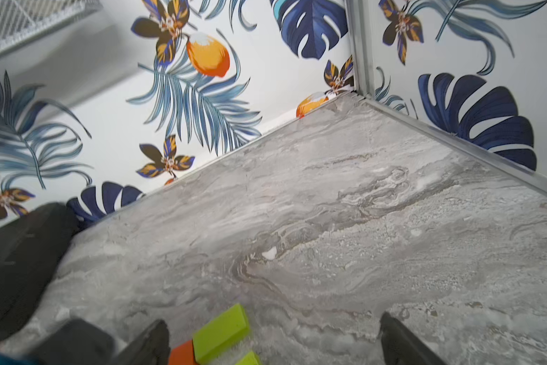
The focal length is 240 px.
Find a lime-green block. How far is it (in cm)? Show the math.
Location: (227, 329)
Edge pixels: (210, 321), (229, 347)
Size in the image = sqrt((229 - 210)^2 + (347 - 321)^2) = 32 px
Real size: about 3.4 cm
Distance from the camera = focal length * real size / size in the image = 240 * 3.4 / 32 = 25.5 cm
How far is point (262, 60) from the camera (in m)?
0.528
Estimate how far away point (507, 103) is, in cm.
30.8
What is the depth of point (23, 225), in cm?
50.7
